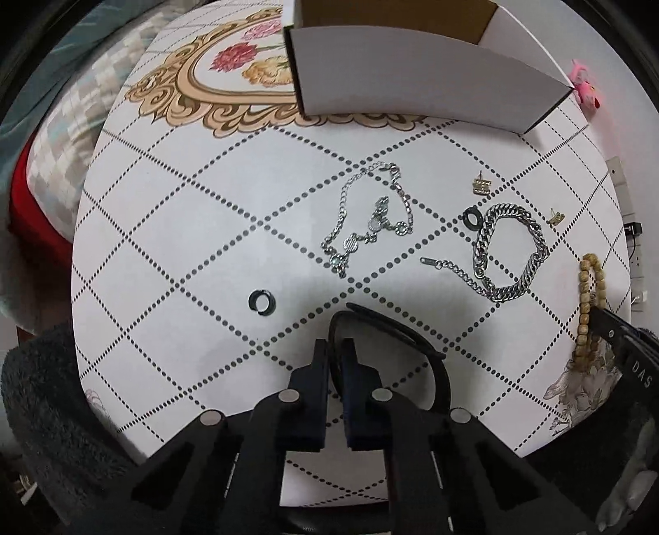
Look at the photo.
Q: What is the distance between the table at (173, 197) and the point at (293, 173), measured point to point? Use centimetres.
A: ~8.1 centimetres
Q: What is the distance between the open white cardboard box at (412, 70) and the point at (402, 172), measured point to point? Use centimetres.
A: ~6.2 centimetres
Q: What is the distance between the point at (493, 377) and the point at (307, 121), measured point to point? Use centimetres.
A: ~19.8 centimetres
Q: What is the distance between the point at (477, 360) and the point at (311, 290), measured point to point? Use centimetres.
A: ~10.6 centimetres
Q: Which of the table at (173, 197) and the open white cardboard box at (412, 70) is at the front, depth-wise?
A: The closer one is the open white cardboard box.
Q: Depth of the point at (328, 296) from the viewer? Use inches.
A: It's about 5.1 inches away.
